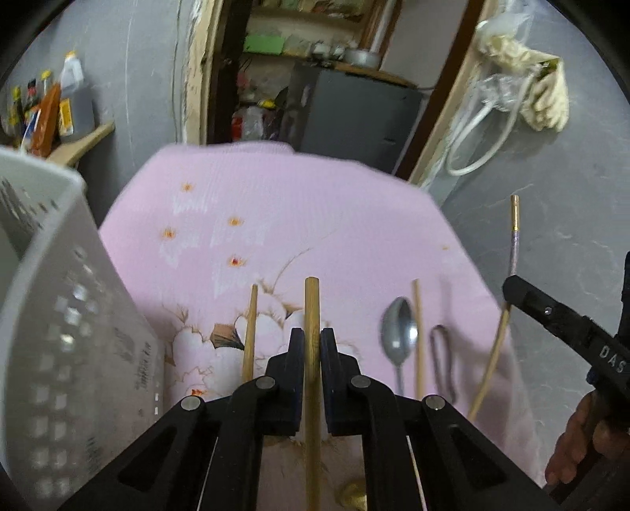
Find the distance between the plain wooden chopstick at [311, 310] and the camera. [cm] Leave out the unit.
13.3
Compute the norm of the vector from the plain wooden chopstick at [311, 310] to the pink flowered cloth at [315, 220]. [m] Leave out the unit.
0.145
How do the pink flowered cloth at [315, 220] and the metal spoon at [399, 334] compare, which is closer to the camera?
metal spoon
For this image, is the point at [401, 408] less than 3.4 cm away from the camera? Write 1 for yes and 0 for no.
0
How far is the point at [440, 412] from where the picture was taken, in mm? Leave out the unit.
61
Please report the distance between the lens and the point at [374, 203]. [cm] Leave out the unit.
30.6
